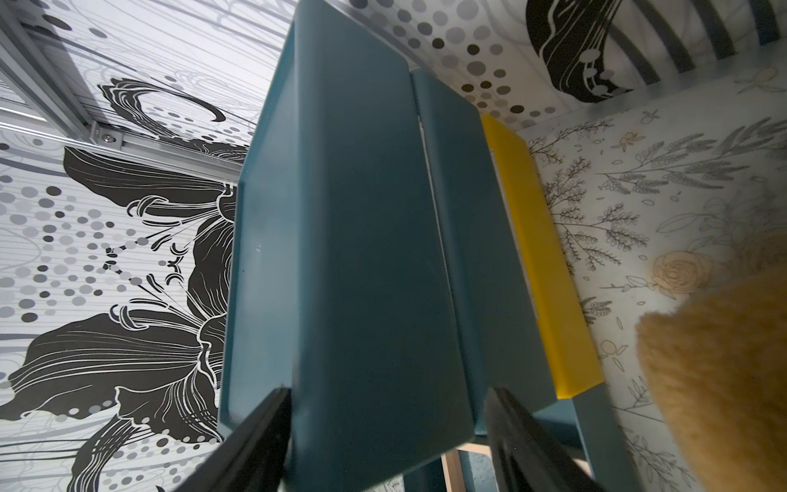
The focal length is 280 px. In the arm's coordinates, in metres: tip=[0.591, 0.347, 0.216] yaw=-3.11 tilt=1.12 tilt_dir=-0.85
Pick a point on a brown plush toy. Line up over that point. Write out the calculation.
Brown plush toy: at (711, 351)
Spot straight below the gripper: (391, 402)
Gap right in the picture ≈ 0.072 m
Gap up in the picture ≈ 0.017 m
Picture right, in the arm's axes = (cos(yaw), sin(yaw)) = (cos(-3.11), sin(-3.11)) = (-1.000, -0.032)
Picture up, in the arm's axes = (-sin(yaw), cos(yaw)) = (0.032, -1.000)
Move = gap right × picture right + gap up × picture up = 0.072 × (-1.000, -0.032) + 0.017 × (0.032, -1.000) = (-0.071, -0.019) m
Goal = tip + move = (0.591, 0.347) + (-0.071, -0.019) = (0.520, 0.328) m
Length of the move = √((-0.071)² + (-0.019)²) = 0.073 m
Lined up to begin with (within 0.02 m)? 0.073 ≥ 0.02, so no
